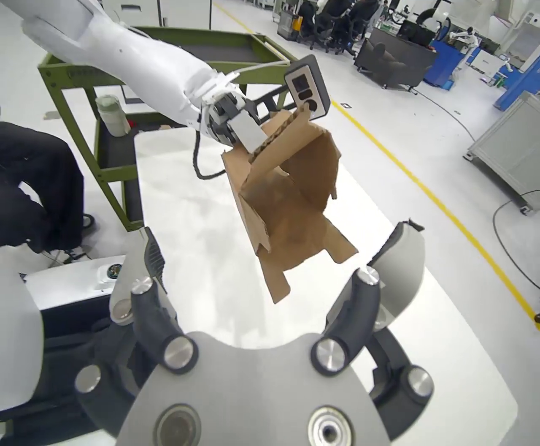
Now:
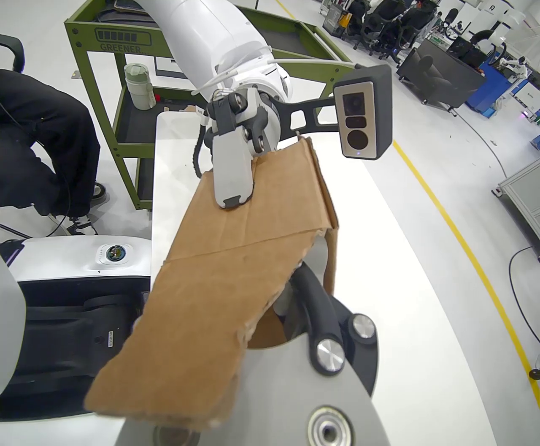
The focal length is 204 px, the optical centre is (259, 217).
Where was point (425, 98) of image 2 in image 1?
[385, 83]
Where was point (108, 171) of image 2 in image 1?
[94, 201]
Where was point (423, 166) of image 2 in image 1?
[394, 145]
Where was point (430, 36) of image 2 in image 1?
[380, 25]
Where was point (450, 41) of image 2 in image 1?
[398, 26]
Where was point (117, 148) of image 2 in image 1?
[100, 175]
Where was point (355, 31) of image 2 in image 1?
[309, 32]
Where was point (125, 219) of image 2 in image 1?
[119, 244]
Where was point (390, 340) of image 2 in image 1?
hidden
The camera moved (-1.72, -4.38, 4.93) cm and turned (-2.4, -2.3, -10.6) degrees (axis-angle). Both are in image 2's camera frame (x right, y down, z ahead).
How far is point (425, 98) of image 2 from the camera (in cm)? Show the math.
Same point in image 1: (385, 83)
Lens distortion: too large to triangulate
Depth by eye ≈ 302.7 cm
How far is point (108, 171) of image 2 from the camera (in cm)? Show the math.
Same point in image 1: (94, 201)
Lens distortion: small
Without the rotation = (94, 201) rotated by (2.4, 2.3, 10.6) degrees = (112, 164)
Parallax in y = 164 - 171 = -7 px, too small to triangulate
Depth by eye ≈ 102.1 cm
